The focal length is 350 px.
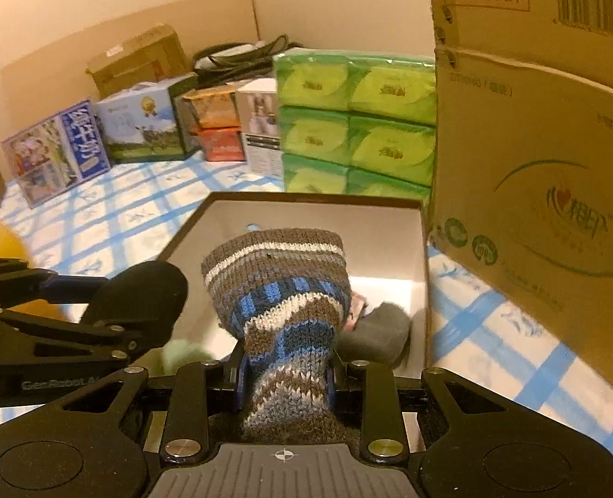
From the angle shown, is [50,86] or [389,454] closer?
[389,454]

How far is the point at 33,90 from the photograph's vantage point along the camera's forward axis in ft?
3.600

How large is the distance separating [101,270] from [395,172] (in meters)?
0.479

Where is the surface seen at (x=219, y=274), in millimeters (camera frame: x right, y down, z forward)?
(-43, 12, 166)

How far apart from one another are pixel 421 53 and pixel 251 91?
2.167ft

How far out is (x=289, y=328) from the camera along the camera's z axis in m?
0.123

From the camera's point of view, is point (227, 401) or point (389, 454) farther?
point (227, 401)

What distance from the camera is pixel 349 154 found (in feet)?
1.622

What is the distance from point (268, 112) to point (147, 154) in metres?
0.434

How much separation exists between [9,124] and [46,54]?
15.04 inches

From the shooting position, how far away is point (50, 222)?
663 millimetres

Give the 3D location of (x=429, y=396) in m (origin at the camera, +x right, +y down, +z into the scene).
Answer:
(0.034, 0.040, 0.085)

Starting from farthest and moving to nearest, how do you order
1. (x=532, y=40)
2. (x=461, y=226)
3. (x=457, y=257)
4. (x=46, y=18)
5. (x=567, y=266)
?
1. (x=46, y=18)
2. (x=457, y=257)
3. (x=461, y=226)
4. (x=567, y=266)
5. (x=532, y=40)

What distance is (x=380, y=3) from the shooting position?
933 millimetres

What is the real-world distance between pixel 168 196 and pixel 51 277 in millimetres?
522

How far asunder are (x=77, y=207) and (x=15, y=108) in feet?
3.462

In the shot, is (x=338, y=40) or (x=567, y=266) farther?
(x=338, y=40)

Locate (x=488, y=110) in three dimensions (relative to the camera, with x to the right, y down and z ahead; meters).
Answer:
(0.186, -0.141, 0.297)

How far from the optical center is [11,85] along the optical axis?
3.363 ft

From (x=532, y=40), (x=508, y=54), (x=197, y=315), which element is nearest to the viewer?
(x=532, y=40)

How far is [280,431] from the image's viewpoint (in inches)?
3.78

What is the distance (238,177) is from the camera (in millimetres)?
688

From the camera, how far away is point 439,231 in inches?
17.70
